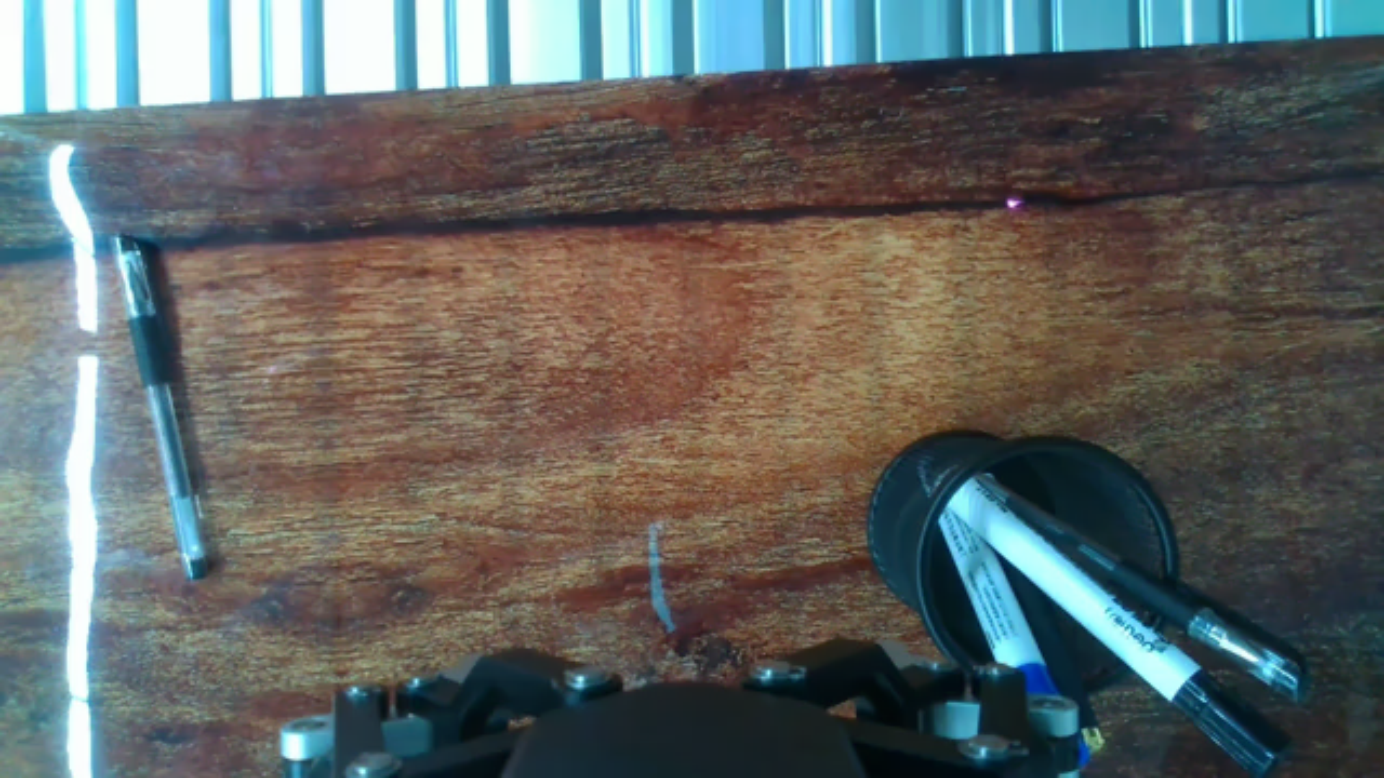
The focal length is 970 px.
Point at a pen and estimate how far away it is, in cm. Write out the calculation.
Pixel: (145, 323)
Edge pixels: (128, 238), (203, 576)
Size in pixels = sqrt((203 - 128)^2 + (576 - 238)^2) = 346 px
Real size: about 14.7 cm
Distance = focal length * real size / size in pixels = 970 * 14.7 / 346 = 41.2 cm
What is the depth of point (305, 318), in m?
0.422
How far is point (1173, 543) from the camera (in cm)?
33.0
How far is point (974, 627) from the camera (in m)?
0.351
